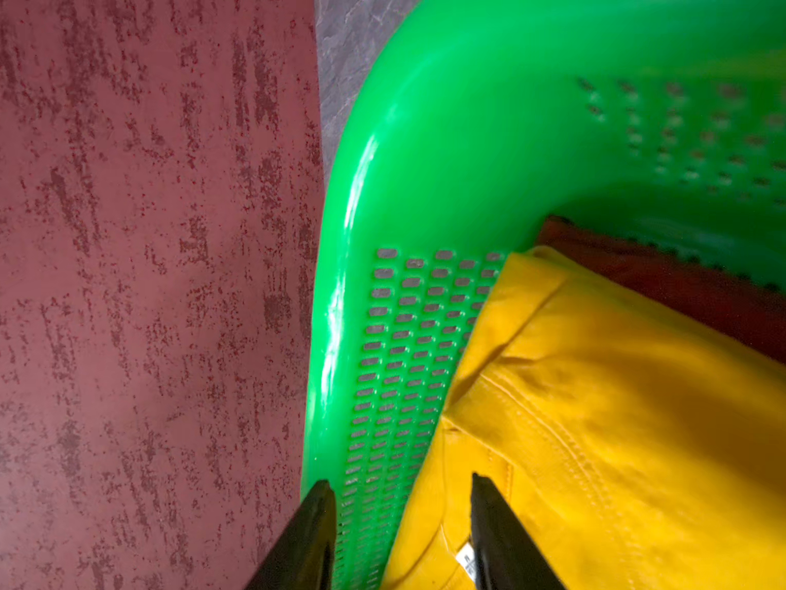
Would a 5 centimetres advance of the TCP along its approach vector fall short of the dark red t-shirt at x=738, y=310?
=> Nope.
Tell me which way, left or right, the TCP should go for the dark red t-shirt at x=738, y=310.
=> Right.
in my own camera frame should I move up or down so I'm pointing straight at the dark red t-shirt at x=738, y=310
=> Up.
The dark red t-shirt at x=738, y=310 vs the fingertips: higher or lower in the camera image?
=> Higher.
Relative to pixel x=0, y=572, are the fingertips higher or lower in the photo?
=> Higher.
